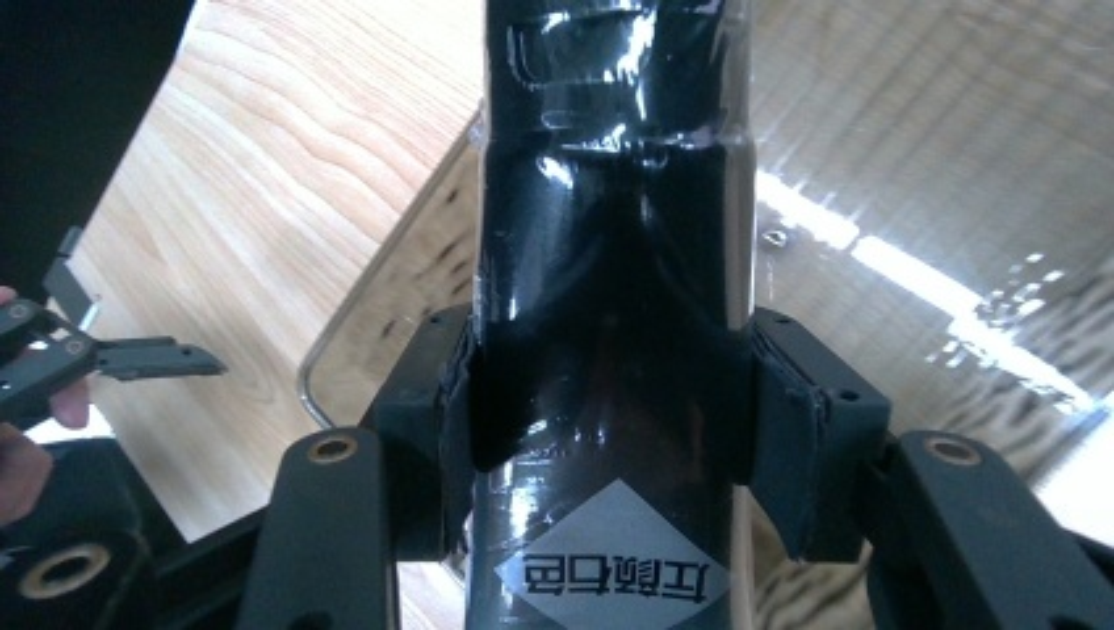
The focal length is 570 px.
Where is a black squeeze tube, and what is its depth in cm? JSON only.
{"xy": [613, 305], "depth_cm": 7.8}
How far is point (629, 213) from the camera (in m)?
0.076
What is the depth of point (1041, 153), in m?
0.173
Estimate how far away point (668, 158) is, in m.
0.075
